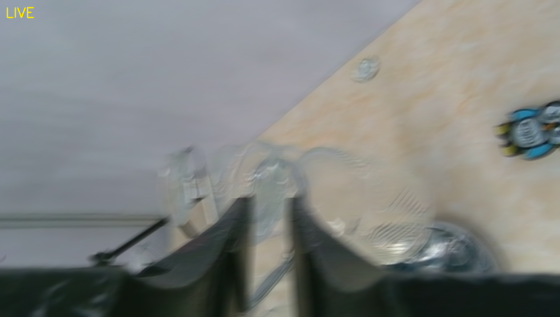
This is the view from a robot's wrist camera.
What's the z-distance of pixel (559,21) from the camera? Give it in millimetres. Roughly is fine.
362 mm

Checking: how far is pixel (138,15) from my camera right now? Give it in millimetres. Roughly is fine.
419 mm

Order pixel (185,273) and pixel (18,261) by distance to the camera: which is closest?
pixel (185,273)

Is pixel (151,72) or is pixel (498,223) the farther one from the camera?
pixel (151,72)

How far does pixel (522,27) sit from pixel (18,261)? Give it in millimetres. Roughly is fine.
1079 mm

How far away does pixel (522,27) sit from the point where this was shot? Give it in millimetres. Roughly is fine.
388 mm

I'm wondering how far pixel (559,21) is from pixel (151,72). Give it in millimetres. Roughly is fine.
522 mm

